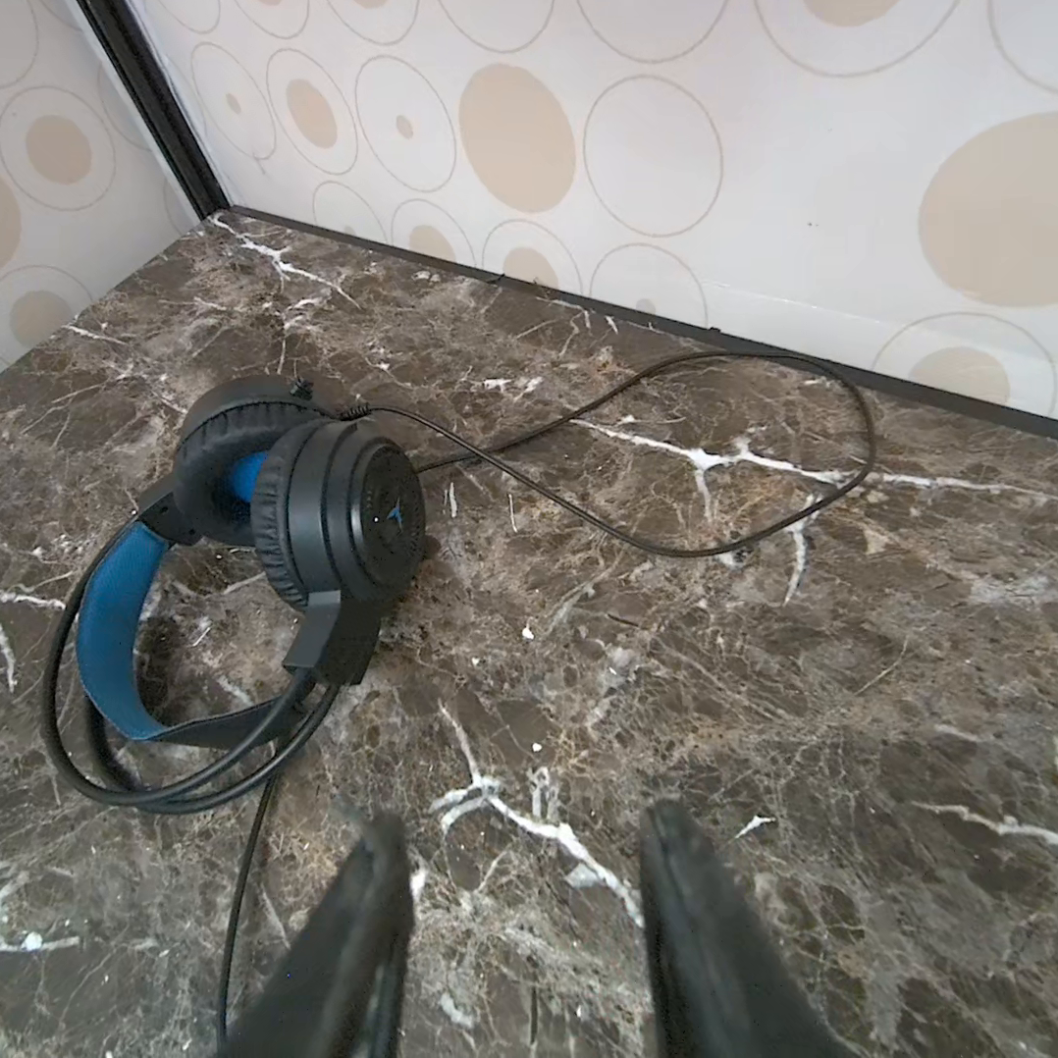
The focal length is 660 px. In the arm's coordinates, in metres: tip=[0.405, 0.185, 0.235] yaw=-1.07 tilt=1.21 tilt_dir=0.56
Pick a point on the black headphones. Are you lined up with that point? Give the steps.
Black headphones: at (302, 512)
Where the gripper would land if it went straight down: (614, 1001)
Error right in the picture: about -0.126 m
Error up in the picture: about 0.170 m
Picture right, in the arm's axes = (cos(yaw), sin(yaw)) = (cos(-1.07), sin(-1.07)) = (0.480, -0.877)
Picture up, in the arm's axes = (-sin(yaw), cos(yaw)) = (0.877, 0.480)
Move = error right * picture right + error up * picture up = -0.126 * (0.480, -0.877) + 0.170 * (0.877, 0.480) = (0.089, 0.192) m
New position = tip + move = (0.405, 0.185) + (0.089, 0.192) = (0.494, 0.377) m
Distance to move = sqrt(0.089^2 + 0.192^2) = 0.212 m
Lined up (within 0.02 m)? 0.212 >= 0.02, so no
